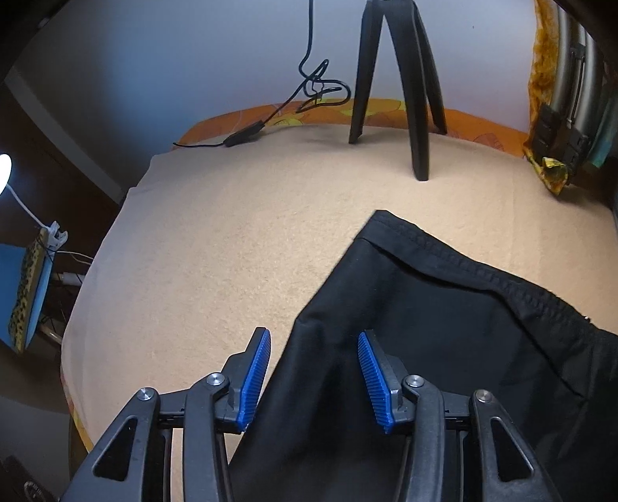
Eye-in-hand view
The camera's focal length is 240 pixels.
Check which of the spot at pixel (445, 241) and the spot at pixel (295, 238) is farther from the camera.
The spot at pixel (295, 238) lies farther out.
i need the depth for the spot at pixel (154, 301)
Estimated at 23.7 centimetres.
depth check: the spot at pixel (416, 306) vs the spot at pixel (277, 296), which is farther
The spot at pixel (277, 296) is the farther one.
which is deeper the spot at pixel (107, 244) or the spot at pixel (499, 210)
The spot at pixel (107, 244) is deeper.
How far is the spot at pixel (154, 301) away from the spot at pixel (107, 244)?
I'd say 24.2 centimetres.
